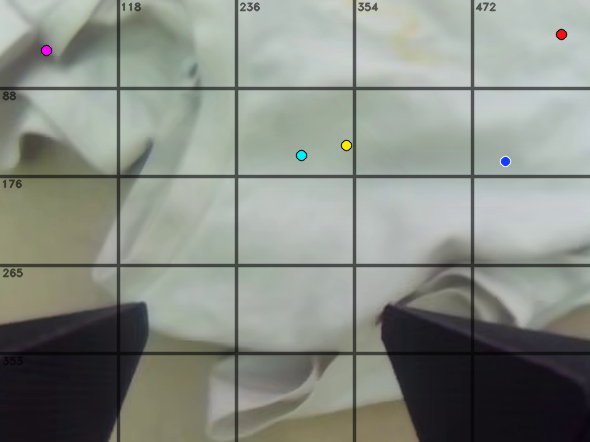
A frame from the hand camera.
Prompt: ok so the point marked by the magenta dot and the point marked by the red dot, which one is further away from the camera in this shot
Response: The more distant is the point marked by the red dot.

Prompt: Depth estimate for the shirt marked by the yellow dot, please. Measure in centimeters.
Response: It's roughly 17.1 centimetres from the lens.

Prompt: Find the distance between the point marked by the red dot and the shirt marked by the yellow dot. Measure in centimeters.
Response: Just about 14.1 centimetres.

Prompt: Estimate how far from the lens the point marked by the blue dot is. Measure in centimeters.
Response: Somewhere near 18.3 centimetres.

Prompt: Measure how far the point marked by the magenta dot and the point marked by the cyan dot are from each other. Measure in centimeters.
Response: Roughly 12.2 centimetres in a straight line.

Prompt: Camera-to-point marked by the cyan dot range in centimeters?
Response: Maybe 16.8 centimetres.

